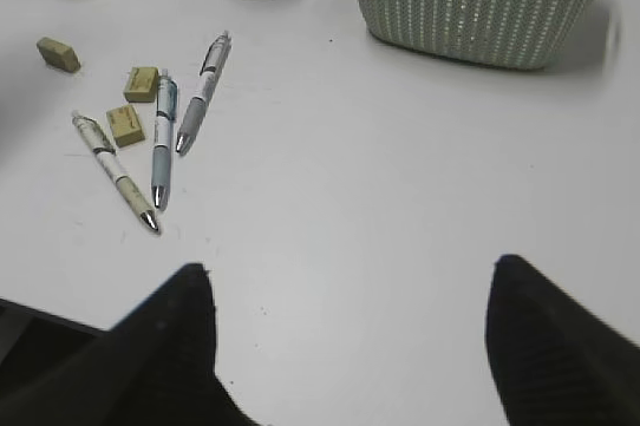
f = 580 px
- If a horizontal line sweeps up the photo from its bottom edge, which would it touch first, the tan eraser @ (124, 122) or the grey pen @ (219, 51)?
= the tan eraser
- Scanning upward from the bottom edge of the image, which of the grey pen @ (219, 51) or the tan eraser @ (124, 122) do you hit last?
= the grey pen
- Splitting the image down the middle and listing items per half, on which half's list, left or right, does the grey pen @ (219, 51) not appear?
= right
